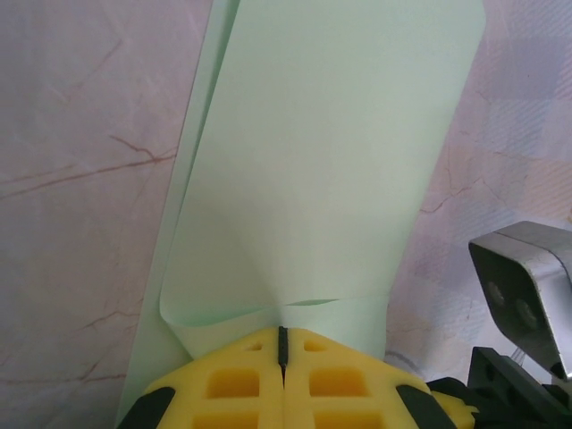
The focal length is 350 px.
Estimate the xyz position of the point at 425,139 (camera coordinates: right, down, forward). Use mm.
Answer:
(50, -26, 121)

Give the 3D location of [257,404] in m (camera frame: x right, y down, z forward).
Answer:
(-0.004, 0.031, 0.058)

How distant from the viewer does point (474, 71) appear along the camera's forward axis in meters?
0.134

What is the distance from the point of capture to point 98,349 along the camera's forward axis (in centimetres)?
6.0

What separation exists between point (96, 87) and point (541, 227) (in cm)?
14.1

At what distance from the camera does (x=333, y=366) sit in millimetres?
70

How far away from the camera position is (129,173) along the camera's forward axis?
5.6 cm

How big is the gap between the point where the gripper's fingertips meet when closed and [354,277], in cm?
3.4

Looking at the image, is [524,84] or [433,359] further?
[433,359]

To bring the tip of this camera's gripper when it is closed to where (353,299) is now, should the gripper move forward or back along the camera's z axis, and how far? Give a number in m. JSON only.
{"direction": "forward", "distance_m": 0.024}

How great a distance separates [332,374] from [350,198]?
48mm

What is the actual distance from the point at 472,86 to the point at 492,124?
3.8 centimetres

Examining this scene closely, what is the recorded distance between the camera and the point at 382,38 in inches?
3.55

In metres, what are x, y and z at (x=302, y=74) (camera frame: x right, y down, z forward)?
(0.005, -0.030, 0.075)

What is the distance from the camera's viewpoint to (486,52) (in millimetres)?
138

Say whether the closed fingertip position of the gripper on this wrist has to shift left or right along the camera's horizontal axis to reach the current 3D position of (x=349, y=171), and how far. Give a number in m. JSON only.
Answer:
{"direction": "right", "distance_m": 0.018}

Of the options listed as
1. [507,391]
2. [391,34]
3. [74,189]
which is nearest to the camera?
[74,189]

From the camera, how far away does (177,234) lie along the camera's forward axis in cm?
6.5

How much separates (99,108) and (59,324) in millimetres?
34

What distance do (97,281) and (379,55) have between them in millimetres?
84

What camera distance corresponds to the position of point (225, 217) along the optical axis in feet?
0.234

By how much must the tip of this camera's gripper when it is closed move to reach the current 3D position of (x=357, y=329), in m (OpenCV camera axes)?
(0.027, 0.005, 0.032)

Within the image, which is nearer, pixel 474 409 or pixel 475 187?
pixel 474 409

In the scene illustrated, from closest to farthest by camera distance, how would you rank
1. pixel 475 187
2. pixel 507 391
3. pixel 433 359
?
pixel 507 391 → pixel 475 187 → pixel 433 359

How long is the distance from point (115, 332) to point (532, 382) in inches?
6.20

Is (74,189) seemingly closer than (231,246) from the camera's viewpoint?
Yes

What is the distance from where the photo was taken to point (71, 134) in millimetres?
49
